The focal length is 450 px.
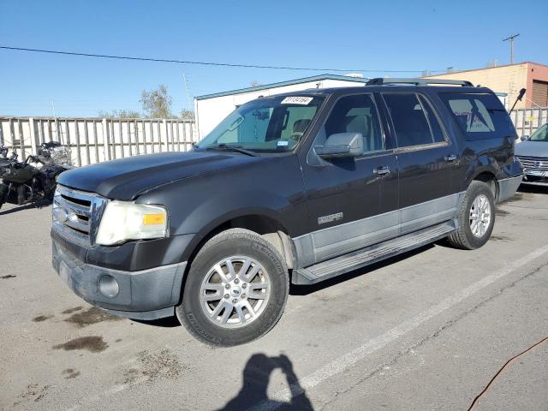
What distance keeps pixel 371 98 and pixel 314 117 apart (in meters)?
0.83

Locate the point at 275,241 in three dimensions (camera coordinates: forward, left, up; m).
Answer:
(3.86, -0.01, -0.31)

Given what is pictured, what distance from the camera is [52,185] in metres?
10.5

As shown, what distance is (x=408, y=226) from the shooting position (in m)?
4.69

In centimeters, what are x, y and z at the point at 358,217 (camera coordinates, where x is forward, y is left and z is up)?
(415, -77, -11)

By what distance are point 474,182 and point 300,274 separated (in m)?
2.98

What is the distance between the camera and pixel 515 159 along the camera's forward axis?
6.30 m

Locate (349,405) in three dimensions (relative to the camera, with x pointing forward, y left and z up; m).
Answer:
(2.66, -0.45, -1.18)

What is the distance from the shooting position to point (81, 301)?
4422 millimetres

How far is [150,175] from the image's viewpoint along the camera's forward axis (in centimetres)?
331

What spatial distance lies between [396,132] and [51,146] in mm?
10684

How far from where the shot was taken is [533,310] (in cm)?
388

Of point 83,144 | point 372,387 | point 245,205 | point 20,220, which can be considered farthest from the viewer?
point 83,144

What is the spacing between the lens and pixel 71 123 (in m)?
16.5

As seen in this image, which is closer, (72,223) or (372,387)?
(372,387)

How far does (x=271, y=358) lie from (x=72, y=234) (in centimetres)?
178

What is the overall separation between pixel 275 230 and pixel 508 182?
3.88 metres

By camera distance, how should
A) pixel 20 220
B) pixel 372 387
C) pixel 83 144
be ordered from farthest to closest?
pixel 83 144 > pixel 20 220 > pixel 372 387

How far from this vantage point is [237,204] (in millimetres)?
3328

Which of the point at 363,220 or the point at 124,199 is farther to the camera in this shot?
the point at 363,220

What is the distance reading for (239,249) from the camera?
11.0 feet

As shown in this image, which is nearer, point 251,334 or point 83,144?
point 251,334

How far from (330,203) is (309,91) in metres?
1.29
